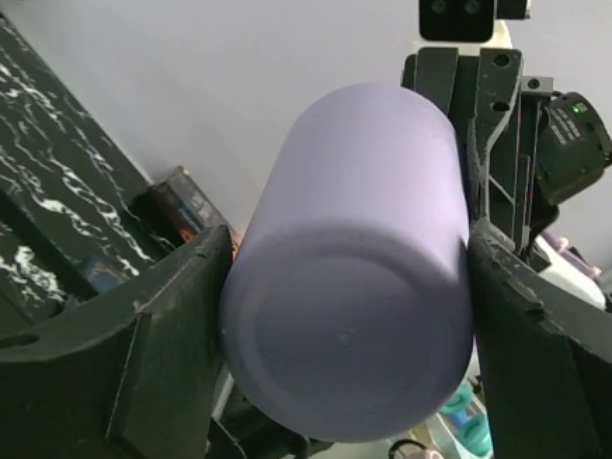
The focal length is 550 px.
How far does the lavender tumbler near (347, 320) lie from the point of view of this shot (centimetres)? About 12.4 centimetres
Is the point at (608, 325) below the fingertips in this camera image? Yes
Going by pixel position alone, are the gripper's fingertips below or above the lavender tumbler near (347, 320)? Above
